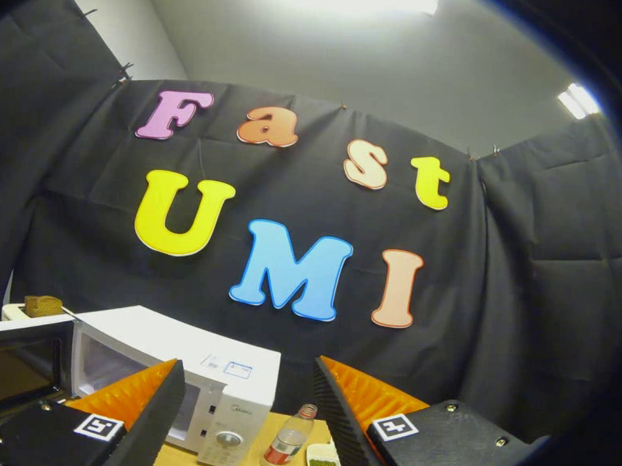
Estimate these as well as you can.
Operator: Find the depth of the spot at pixel <193, 175>. (Unit: m)
Robot: 0.842
Operator: Next, the distance between the spot at pixel <87, 380> and the spot at pixel <193, 175>. (Unit: m)
Robot: 0.807
Operator: Along the viewing direction, how far away is the spot at pixel <54, 230> (m)?
Robot: 0.643
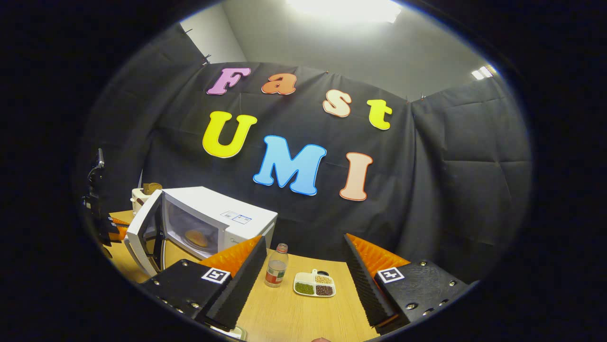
Operator: Find the depth of the spot at pixel <264, 149>. (Unit: m)
Robot: 0.822
Operator: Next, the distance between the spot at pixel <410, 121> and the spot at pixel <290, 245>. (Unit: m)
Robot: 1.194
Operator: Along the viewing direction, how far away is the spot at pixel <329, 72> (m)?
Robot: 0.881
